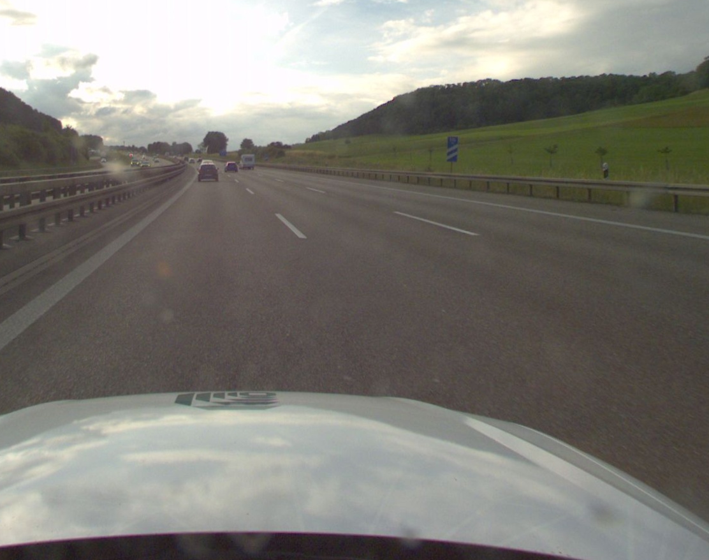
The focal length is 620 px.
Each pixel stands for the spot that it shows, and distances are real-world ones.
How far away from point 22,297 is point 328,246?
6068 mm

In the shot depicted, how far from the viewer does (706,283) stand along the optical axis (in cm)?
890

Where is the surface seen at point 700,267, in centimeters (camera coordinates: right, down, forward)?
(467, -29, 1012)

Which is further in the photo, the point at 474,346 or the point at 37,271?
the point at 37,271

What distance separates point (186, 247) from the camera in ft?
37.6

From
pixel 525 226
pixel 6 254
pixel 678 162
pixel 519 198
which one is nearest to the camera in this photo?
pixel 6 254

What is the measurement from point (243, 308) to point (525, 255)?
5.72m

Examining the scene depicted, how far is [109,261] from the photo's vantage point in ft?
31.3

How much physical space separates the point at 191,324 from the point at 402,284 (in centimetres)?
321

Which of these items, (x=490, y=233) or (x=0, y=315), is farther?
(x=490, y=233)

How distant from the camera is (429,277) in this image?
889 cm

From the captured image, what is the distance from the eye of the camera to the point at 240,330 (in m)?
5.88

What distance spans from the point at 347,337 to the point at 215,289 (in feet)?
8.36

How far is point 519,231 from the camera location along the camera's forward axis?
14.6m

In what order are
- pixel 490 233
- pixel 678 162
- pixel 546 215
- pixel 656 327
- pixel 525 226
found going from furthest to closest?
pixel 678 162
pixel 546 215
pixel 525 226
pixel 490 233
pixel 656 327

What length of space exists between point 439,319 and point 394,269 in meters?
2.82

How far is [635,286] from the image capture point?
848 cm

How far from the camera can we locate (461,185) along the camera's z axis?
35.9 m

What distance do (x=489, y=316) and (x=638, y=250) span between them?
6.08 m

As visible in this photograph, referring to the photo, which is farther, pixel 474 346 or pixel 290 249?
pixel 290 249

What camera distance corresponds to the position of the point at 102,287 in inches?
297

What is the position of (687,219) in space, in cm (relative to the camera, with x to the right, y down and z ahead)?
(786, -164, 1735)

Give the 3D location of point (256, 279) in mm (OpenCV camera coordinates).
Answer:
(-1376, -5, 8457)
